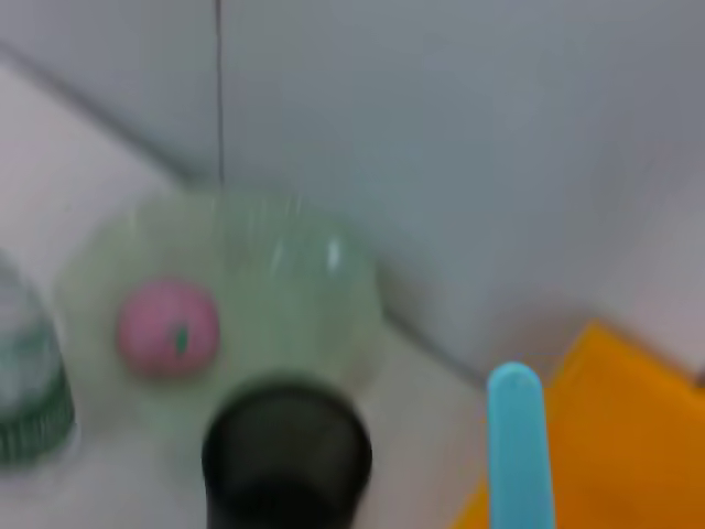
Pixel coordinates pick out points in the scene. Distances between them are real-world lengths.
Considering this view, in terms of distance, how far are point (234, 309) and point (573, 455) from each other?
0.258 meters

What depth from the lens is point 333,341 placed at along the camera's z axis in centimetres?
47.5

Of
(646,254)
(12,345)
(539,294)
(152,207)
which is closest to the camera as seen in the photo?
(12,345)

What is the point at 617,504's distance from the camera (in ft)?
1.422

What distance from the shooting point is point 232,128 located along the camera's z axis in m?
0.548

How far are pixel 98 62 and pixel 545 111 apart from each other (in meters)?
0.433

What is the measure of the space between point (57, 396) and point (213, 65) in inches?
11.07

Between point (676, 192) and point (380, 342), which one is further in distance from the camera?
point (380, 342)

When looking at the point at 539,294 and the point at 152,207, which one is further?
the point at 152,207

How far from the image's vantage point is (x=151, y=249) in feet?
1.632

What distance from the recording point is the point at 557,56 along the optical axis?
1.142 feet

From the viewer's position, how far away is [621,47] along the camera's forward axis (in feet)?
1.071

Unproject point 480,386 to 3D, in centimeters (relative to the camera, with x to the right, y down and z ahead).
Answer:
(8.8, 8.8, 48.8)

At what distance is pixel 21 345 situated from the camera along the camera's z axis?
12.97 inches

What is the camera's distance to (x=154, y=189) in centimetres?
58.3

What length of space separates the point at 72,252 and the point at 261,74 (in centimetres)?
19.9

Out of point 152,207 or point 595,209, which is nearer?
point 595,209

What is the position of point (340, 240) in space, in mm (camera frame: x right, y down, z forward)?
(-14, -19, 495)

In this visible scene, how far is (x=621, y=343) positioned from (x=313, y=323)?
0.210 meters

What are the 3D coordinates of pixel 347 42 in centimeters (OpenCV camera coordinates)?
(-0.8, -14.5, 43.5)

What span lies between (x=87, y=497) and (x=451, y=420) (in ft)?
0.772

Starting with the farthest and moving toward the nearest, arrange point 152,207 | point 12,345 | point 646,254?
1. point 152,207
2. point 646,254
3. point 12,345

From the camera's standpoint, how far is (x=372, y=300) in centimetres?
46.7
